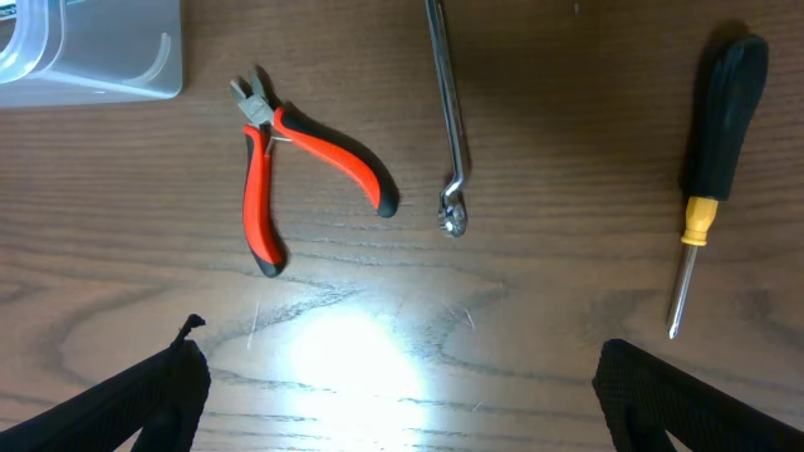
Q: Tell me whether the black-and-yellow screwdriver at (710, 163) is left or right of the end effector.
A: right
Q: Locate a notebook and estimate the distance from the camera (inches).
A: not visible
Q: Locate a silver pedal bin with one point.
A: silver pedal bin not found
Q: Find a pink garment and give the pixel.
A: pink garment not visible
